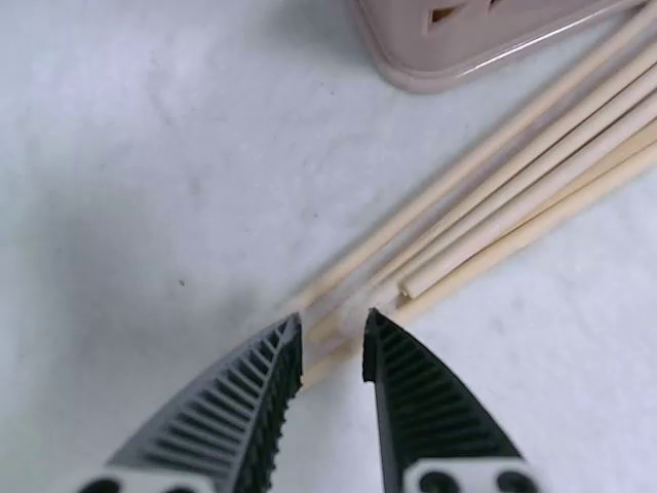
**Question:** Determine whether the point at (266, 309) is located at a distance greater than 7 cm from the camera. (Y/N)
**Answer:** Y

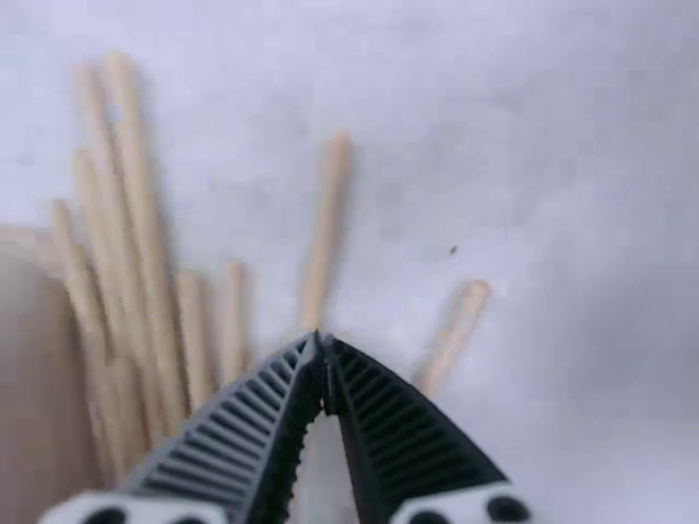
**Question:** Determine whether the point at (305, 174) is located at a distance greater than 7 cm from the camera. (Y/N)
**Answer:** Y

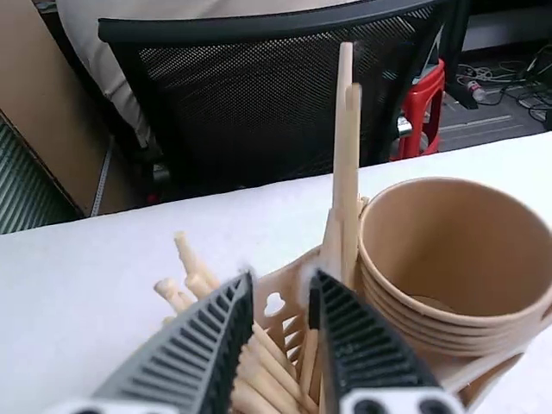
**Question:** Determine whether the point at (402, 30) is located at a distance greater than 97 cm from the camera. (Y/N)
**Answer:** N

